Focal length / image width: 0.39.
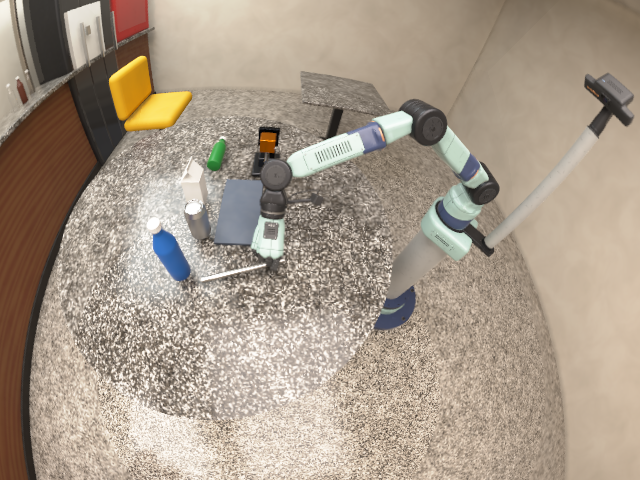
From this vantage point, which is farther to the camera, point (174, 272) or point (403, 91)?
point (403, 91)

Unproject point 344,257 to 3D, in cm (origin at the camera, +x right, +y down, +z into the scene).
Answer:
(7.2, 5.2, 73.0)

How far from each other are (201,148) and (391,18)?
2.86 meters

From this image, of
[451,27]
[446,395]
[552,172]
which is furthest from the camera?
[451,27]

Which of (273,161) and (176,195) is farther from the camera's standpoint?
(176,195)

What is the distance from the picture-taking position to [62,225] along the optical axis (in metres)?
1.17

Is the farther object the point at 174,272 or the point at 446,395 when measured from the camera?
the point at 446,395

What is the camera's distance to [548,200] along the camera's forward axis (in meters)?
1.73

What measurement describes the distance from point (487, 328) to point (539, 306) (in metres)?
0.96

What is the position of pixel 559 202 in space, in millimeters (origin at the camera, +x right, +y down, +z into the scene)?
(2342, -367, 1599)

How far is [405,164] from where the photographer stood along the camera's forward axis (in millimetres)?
2407

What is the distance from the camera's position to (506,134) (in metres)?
2.21

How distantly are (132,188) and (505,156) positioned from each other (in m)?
3.40

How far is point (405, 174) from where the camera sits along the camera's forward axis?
2.30 meters

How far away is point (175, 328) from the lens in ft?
1.69

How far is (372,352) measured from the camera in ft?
4.29

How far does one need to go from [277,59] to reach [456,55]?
2.40 m

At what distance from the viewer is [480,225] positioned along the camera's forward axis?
7.072ft

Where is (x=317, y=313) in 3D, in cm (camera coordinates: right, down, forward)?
(-0.6, 18.9, 62.0)

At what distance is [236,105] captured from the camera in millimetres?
2475

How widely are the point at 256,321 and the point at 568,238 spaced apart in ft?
8.79

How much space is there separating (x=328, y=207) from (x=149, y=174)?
0.69m

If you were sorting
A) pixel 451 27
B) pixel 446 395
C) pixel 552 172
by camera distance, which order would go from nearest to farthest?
pixel 552 172, pixel 446 395, pixel 451 27
